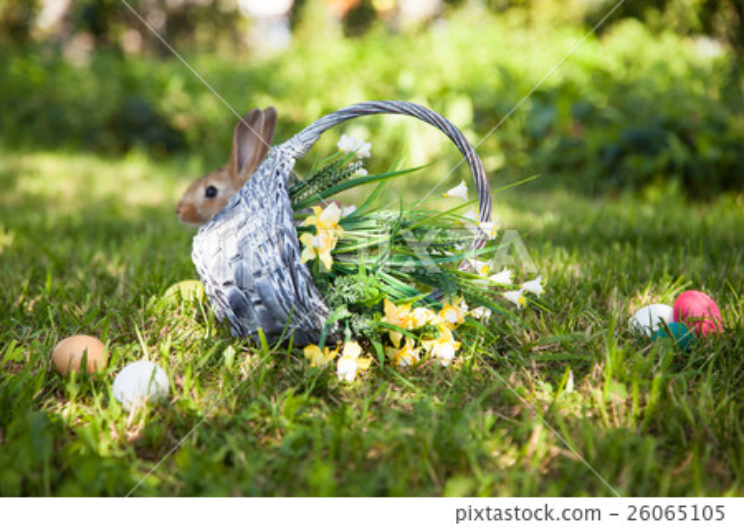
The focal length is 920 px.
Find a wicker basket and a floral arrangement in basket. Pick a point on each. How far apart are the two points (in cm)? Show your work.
Wicker basket: at (271, 240), depth ≈ 83.0 cm
Floral arrangement in basket: at (356, 256), depth ≈ 90.8 cm
Gap across the image ≈ 7.6 cm
Depth gap = 90.8 − 83.0 = 7.8 cm
Straight-line distance = √(gap across the image² + depth gap²) = √(7.6² + 7.8²) = 10.9 cm
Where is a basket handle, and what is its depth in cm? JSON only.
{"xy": [420, 114], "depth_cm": 85.7}
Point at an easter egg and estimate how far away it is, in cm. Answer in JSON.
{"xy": [141, 384], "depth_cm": 82.0}
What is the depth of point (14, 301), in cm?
103.8
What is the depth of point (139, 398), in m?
0.814
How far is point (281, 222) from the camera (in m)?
0.830
